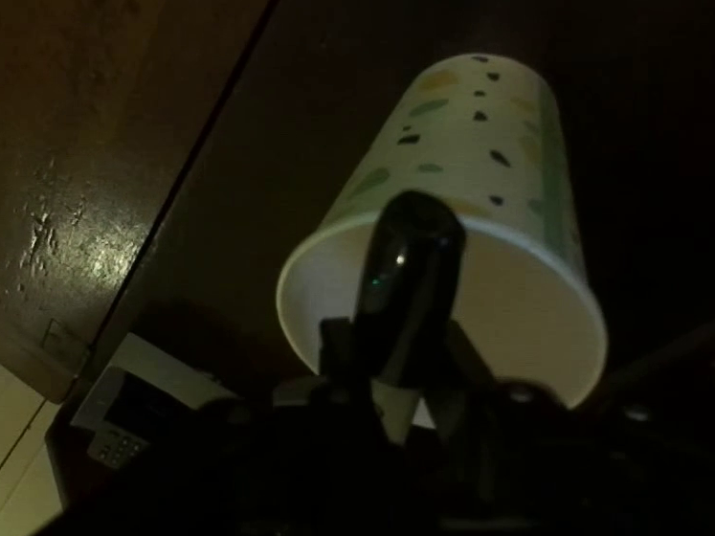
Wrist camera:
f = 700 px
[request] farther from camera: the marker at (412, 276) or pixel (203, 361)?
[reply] Pixel (203, 361).
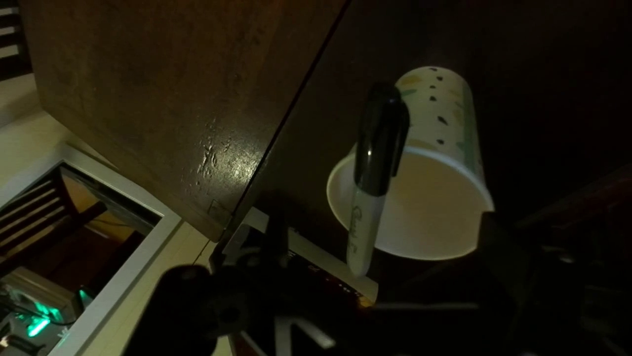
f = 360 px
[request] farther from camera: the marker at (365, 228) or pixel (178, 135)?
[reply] Pixel (178, 135).
